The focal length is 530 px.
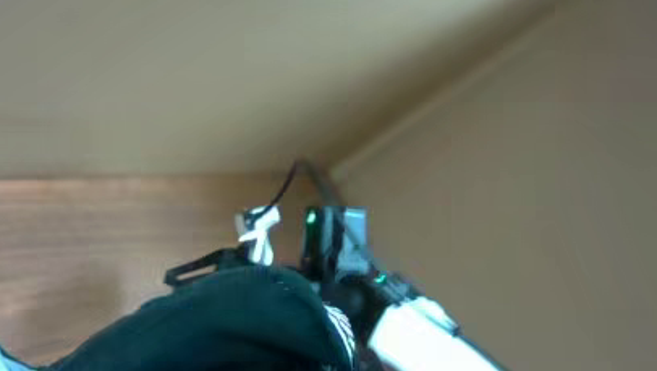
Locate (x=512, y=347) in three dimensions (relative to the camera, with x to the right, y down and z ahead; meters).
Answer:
(0.321, 0.283, 0.902)

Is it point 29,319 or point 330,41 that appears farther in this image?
point 330,41

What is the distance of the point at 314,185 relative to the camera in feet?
3.563

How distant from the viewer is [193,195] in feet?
2.815

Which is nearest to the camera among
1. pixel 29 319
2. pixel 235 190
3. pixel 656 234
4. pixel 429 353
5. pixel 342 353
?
pixel 342 353

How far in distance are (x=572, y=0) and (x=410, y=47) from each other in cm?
27.3

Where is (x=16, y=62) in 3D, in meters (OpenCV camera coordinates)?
(-0.296, -0.117, 0.509)

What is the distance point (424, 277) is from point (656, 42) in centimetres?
54.8

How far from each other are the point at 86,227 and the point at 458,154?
24.13 inches

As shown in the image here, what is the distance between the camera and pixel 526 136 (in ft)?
2.851

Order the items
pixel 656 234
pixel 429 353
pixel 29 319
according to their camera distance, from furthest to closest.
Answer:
pixel 656 234
pixel 29 319
pixel 429 353

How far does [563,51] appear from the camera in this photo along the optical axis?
82.5 centimetres

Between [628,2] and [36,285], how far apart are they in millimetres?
897

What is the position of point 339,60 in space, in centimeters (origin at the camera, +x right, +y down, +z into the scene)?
(1.6, -17.8, 75.2)

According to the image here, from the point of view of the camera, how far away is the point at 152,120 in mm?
695

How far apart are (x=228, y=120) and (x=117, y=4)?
297 millimetres

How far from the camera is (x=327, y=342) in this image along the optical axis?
91 mm

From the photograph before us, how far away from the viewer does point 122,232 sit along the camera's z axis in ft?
2.399

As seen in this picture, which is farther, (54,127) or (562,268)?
(562,268)

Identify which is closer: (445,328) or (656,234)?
(445,328)

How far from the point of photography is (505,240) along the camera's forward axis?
2.957ft

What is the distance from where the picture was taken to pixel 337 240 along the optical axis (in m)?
0.560

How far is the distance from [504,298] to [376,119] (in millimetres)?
401
